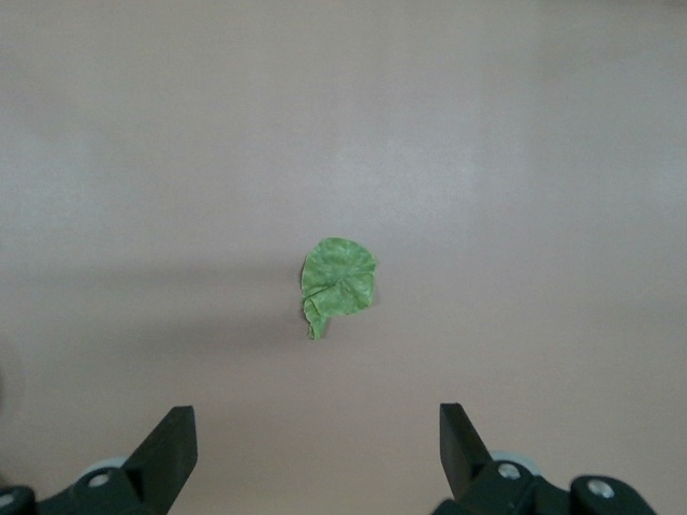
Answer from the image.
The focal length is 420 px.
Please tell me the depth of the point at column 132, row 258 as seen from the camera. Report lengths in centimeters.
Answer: 58.7 cm.
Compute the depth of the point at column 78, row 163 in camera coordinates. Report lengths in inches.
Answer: 22.5 in.
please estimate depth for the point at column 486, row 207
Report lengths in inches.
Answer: 23.5 in.
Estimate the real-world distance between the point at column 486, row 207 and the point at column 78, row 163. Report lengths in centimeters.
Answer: 57.6 cm.
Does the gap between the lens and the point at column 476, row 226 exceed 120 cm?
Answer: No.
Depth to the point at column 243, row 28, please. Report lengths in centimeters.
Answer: 56.0 cm.
